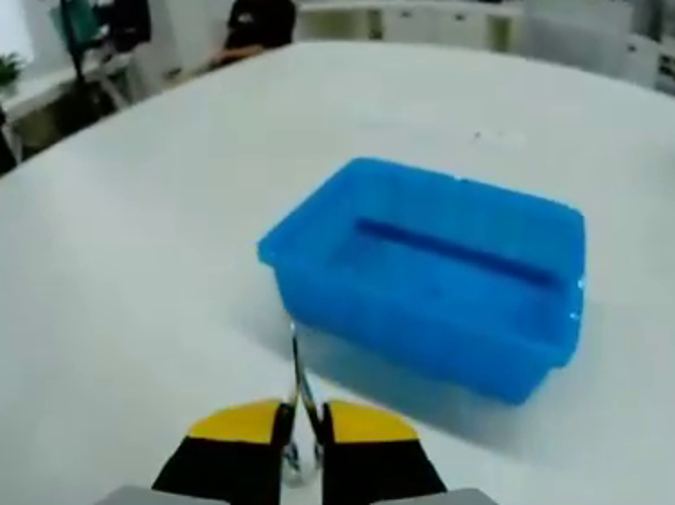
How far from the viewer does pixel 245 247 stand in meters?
0.30

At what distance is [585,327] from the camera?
20.8cm

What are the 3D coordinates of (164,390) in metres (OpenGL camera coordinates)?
(-0.098, -0.084, -0.197)

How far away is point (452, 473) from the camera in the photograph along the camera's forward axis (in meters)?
0.15

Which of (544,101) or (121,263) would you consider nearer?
(121,263)

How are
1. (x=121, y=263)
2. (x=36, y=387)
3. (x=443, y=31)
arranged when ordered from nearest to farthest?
(x=36, y=387) → (x=121, y=263) → (x=443, y=31)

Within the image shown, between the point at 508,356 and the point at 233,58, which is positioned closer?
the point at 508,356

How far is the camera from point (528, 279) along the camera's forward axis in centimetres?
24.1

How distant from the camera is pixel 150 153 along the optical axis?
469mm

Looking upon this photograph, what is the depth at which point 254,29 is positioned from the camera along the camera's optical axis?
175.1 cm

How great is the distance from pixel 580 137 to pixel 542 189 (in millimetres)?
175

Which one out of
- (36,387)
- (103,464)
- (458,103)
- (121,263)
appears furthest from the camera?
(458,103)

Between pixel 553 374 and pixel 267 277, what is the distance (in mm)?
200

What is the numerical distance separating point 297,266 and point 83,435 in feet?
0.54

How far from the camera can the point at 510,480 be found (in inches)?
5.78

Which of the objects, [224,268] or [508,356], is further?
[224,268]

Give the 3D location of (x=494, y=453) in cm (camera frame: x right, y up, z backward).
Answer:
(7.9, -10.1, -15.9)

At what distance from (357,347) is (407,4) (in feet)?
8.84

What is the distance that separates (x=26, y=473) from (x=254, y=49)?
203.9 centimetres

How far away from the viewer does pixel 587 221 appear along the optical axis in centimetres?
28.7

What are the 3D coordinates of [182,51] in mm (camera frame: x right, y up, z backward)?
(-1635, 2143, -3420)

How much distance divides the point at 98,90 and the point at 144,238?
2.09m

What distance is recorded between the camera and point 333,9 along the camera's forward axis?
2.81m
